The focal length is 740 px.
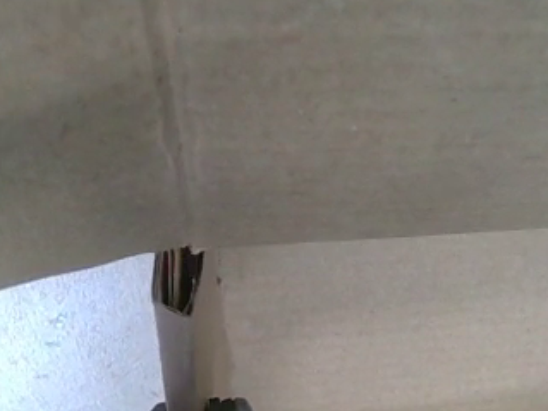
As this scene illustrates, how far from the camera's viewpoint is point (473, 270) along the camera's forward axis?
0.571ft

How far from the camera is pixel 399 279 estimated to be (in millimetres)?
172

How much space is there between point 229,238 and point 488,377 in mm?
116

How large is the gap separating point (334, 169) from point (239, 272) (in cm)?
7.4

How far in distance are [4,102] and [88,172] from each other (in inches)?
0.55

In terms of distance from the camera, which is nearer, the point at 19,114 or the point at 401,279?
the point at 19,114

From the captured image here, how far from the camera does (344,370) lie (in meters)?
0.186

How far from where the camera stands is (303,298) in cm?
17.2

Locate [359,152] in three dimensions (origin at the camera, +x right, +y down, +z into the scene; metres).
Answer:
(0.011, -0.006, 0.094)

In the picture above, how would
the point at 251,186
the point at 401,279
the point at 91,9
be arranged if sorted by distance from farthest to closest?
the point at 401,279 → the point at 251,186 → the point at 91,9

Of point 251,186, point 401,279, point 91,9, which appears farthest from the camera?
point 401,279

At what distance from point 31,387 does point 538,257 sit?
0.425ft

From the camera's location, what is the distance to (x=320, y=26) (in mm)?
79

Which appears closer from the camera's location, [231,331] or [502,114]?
[502,114]

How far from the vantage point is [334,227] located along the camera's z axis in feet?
0.345

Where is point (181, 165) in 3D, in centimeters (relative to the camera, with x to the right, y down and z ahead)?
(-1.1, -0.5, 9.1)

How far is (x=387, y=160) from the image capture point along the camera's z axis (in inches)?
3.77

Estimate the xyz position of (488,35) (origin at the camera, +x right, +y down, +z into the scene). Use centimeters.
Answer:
(2.3, -1.8, 8.2)

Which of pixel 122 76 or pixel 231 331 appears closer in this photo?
pixel 122 76

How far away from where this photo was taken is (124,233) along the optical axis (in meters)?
0.100

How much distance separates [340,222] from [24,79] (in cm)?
4.7

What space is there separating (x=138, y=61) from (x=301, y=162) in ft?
0.083

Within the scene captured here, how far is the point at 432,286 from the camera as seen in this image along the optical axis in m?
0.174
